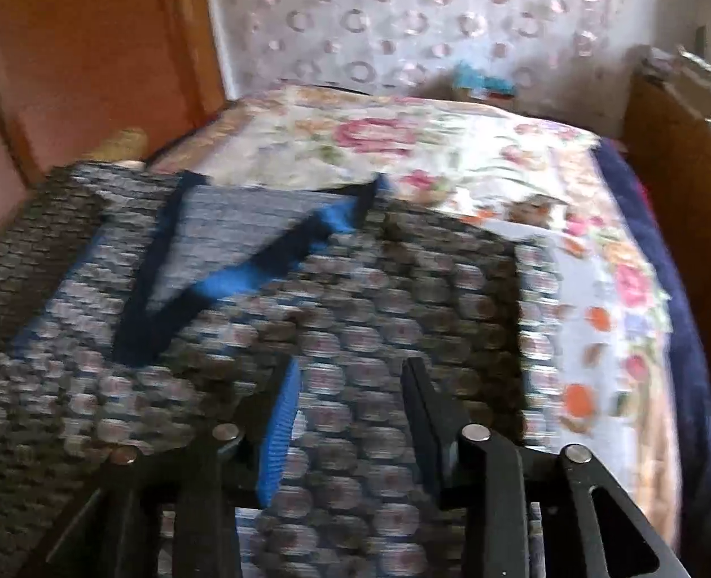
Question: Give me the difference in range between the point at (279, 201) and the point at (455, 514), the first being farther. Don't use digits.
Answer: one hundred sixty millimetres

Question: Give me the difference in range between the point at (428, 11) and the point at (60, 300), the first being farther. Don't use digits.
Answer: one thousand ninety-eight millimetres

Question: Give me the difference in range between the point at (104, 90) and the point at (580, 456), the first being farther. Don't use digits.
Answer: six hundred nineteen millimetres

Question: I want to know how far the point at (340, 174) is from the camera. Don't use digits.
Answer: seven hundred seventy-four millimetres

